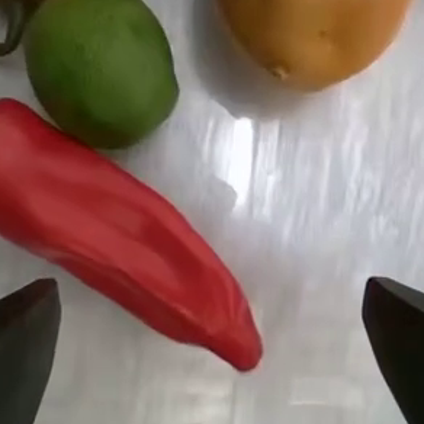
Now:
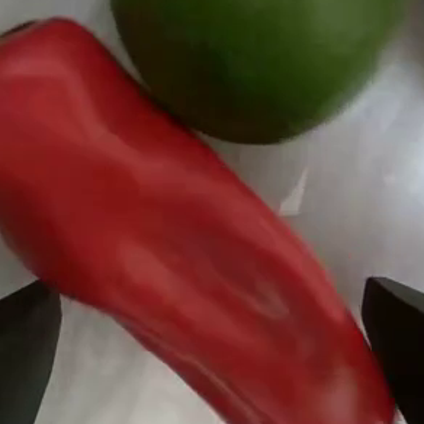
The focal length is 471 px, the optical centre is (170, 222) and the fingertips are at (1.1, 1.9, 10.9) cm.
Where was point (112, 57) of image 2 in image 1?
[36, 114]
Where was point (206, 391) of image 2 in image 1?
[129, 302]
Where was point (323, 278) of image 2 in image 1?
[177, 214]
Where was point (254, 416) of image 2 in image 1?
[160, 307]
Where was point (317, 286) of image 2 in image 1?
[174, 220]
